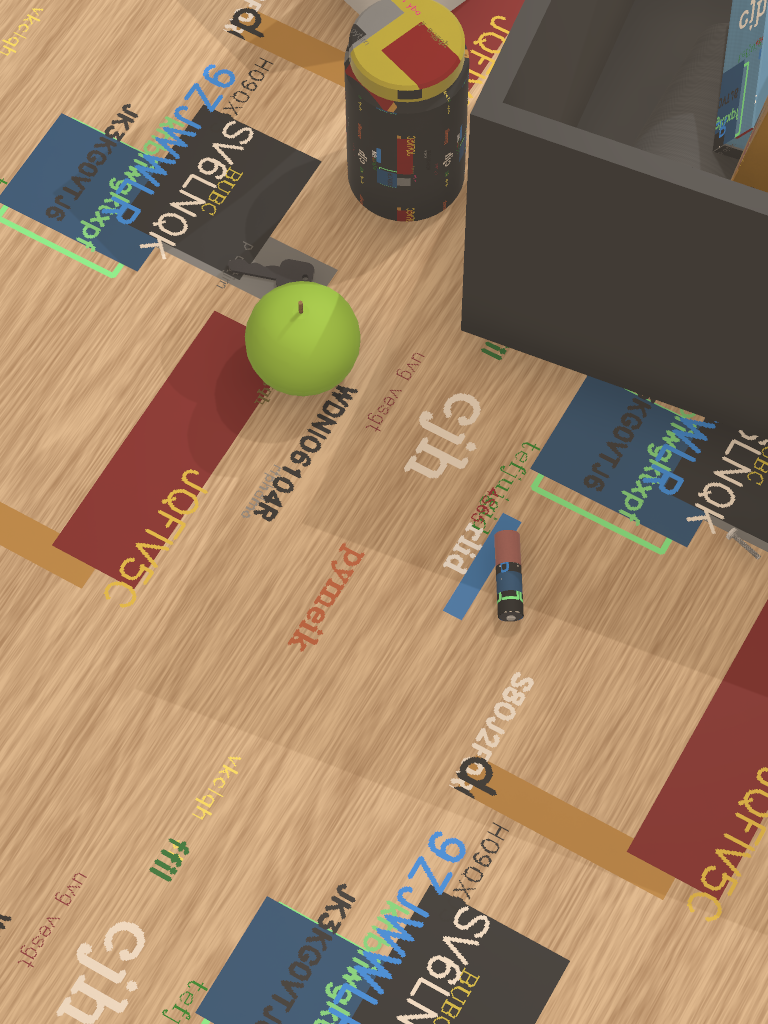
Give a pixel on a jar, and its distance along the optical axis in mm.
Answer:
(406, 108), 1486 mm

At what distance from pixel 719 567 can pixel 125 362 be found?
1.185 feet

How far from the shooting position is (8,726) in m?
1.454

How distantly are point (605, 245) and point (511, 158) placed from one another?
75 mm

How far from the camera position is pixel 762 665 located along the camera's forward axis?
146.8 cm

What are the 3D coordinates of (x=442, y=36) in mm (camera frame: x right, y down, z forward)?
(32, -263, 1485)

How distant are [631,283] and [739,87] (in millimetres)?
146

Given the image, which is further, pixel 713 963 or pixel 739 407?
pixel 739 407

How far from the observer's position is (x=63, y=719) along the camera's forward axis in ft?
4.776

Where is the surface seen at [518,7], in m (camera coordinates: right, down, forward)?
(0.083, -0.313, 1.662)

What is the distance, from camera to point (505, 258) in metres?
1.472

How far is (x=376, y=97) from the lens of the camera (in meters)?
1.488

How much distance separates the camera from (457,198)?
63.04 inches

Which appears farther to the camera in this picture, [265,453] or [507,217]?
[265,453]

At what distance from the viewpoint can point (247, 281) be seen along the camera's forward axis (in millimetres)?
1577

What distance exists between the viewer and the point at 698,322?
1450 mm

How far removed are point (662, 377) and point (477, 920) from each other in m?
0.329

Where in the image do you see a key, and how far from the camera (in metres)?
(275, 273), 1.576 metres
